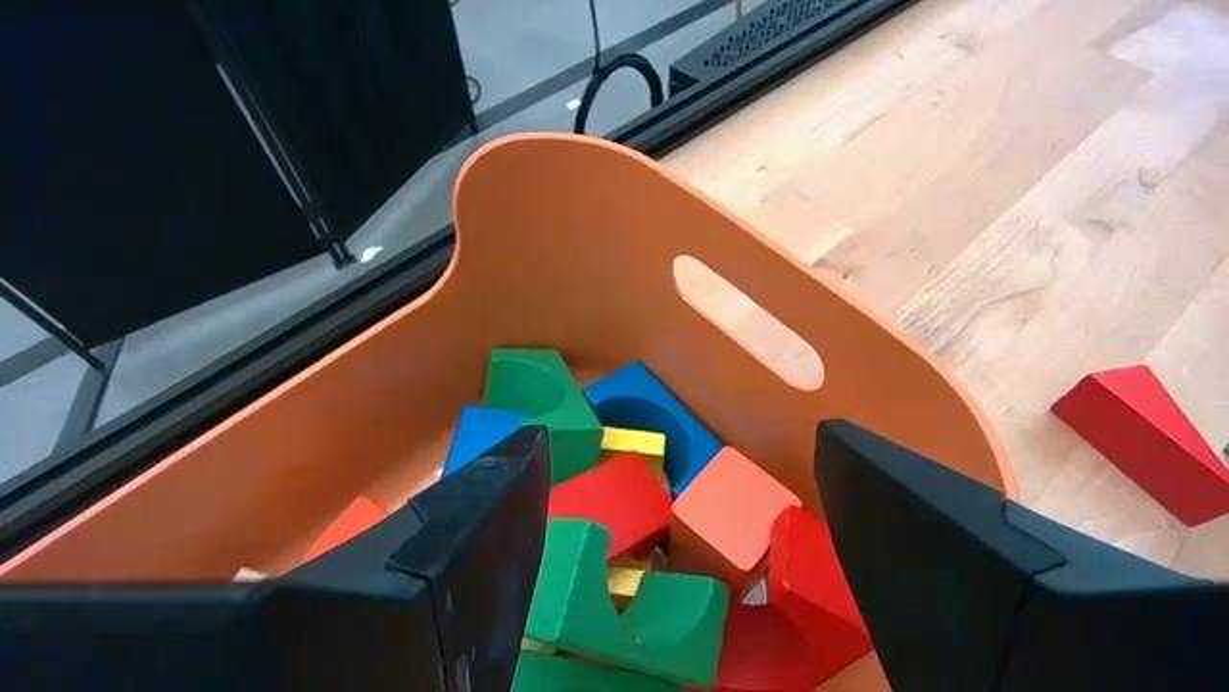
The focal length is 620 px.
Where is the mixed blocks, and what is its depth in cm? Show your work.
Position in the image: (615, 502)
Opposite edges: (579, 475), (667, 531)
Apparent size = √((667 - 579)² + (531 - 475)²) = 104 px
Physical size ≈ 3.4 cm
Depth = focal length × physical size / apparent size = 620 × 3.4 / 104 = 20.3 cm
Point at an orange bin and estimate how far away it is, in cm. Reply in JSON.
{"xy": [578, 231], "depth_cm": 21.7}
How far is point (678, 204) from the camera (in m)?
0.19
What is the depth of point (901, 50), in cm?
42.8
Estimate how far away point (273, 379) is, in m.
0.28
